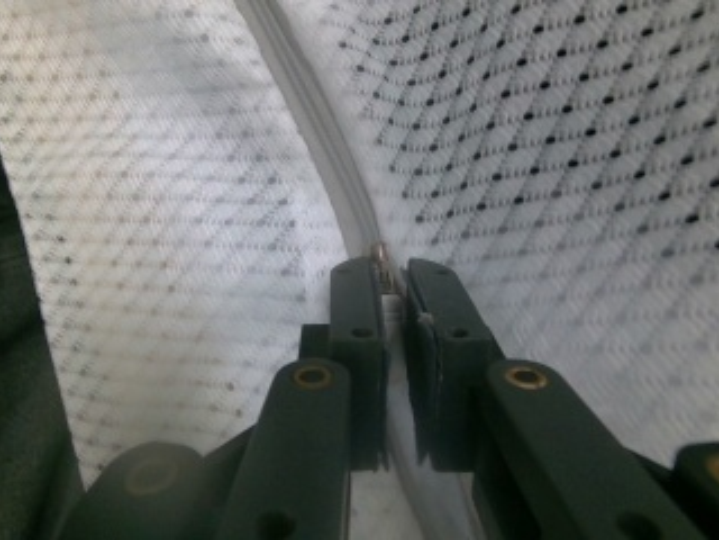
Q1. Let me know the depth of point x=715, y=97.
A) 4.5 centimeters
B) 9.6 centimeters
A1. B

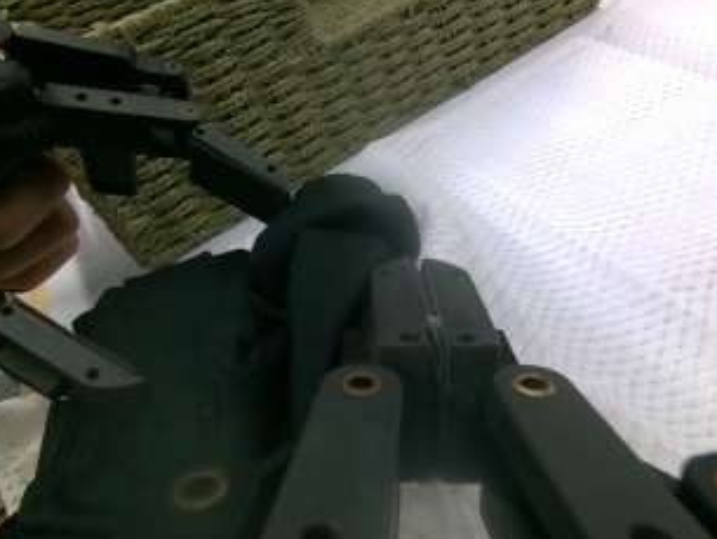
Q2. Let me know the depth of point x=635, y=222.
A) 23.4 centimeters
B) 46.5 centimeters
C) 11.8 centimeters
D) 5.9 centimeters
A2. A

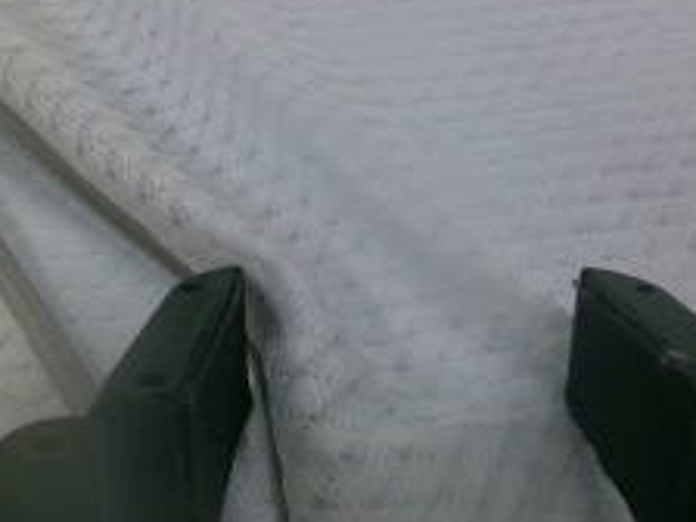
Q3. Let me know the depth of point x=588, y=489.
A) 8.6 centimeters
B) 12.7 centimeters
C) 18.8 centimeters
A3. A

